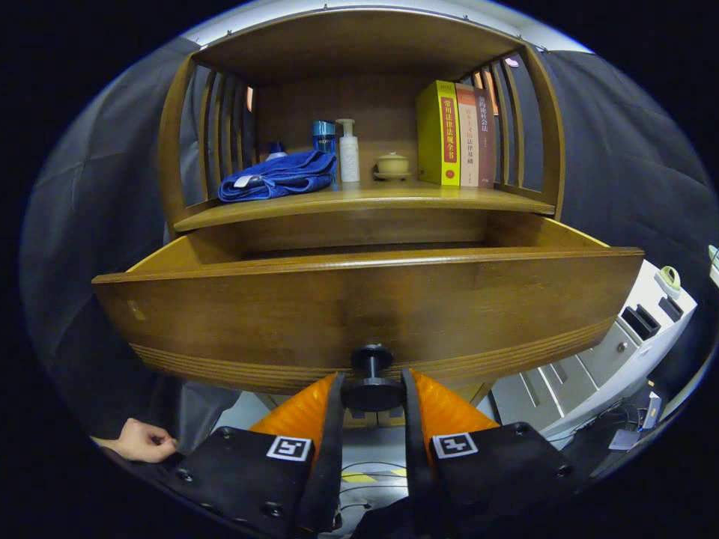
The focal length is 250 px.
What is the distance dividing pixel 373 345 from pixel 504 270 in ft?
0.309

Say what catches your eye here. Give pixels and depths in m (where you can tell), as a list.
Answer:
- countertop (367, 201): 0.264 m
- small lidded pot (392, 165): 0.491 m
- white cabinet (607, 352)
- folded blue towel (277, 178): 0.339 m
- wooden cabinet (367, 112): 0.502 m
- white pump bottle (348, 153): 0.514 m

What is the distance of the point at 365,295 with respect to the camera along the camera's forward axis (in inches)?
5.14

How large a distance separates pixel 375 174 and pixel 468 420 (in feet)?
1.817

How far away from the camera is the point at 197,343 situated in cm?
15.3

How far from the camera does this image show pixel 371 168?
0.567m

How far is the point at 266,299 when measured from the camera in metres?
0.133

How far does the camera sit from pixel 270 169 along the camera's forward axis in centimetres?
36.0

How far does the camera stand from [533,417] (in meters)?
0.394

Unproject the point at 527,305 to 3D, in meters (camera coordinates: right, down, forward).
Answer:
(0.111, 0.026, 0.134)

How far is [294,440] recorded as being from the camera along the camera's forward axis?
2.44 inches

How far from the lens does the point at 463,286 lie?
0.128 m

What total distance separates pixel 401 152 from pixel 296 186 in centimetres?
33.2

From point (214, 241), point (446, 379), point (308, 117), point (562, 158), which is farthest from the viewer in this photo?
point (308, 117)

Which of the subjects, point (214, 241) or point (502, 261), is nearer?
point (502, 261)

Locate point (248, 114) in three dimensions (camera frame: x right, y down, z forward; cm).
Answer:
(-28.9, -45.3, 45.4)

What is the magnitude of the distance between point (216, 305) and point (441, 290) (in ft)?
0.449

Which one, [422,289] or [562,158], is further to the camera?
[562,158]
